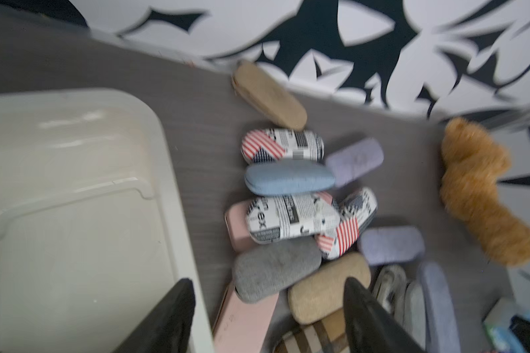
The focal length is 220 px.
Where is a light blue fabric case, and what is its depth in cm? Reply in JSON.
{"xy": [284, 177], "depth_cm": 33.3}
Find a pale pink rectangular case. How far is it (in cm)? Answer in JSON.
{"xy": [242, 322], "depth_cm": 29.6}
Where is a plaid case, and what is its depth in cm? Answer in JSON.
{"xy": [311, 350], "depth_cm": 31.6}
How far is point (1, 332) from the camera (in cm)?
24.3
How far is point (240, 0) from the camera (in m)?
0.343
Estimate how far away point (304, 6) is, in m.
0.356
